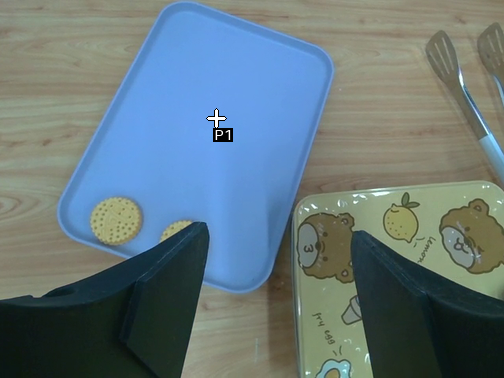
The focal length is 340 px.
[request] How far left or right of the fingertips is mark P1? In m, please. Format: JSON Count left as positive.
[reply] {"left_m": 0.076}
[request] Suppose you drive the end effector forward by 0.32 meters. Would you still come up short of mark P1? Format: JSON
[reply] {"result": false}
